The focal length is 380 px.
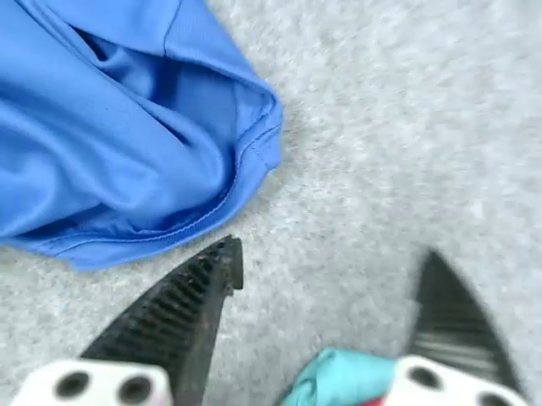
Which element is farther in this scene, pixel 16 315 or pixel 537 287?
pixel 537 287

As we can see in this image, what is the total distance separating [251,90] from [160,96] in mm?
47

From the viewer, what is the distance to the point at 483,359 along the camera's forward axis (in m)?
0.08

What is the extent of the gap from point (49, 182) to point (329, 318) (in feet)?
0.61

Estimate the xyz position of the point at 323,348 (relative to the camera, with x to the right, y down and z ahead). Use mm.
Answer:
(39, 103, 263)

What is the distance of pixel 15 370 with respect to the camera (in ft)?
0.72

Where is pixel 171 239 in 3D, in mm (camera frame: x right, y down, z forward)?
(-51, 23, 205)

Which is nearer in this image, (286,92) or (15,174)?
(15,174)

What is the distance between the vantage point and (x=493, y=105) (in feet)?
0.82

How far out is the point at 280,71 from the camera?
0.21 meters

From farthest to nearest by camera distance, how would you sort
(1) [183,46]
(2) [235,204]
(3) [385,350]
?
(3) [385,350] > (2) [235,204] > (1) [183,46]

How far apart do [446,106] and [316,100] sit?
0.09 m

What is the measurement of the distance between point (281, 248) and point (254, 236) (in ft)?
0.06

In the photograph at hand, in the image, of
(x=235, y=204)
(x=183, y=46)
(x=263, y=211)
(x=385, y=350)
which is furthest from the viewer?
(x=385, y=350)

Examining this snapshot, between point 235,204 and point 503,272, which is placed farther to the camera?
point 503,272

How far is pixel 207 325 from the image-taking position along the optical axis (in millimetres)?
101

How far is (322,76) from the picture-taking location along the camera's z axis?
219 mm

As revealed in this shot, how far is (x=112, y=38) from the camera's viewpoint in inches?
6.50

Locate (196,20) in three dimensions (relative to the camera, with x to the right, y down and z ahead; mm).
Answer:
(-31, -77, 169)

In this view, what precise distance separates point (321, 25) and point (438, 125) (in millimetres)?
98

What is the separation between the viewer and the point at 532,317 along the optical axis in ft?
1.00

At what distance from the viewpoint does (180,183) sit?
0.19 metres

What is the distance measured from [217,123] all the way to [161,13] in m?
0.06
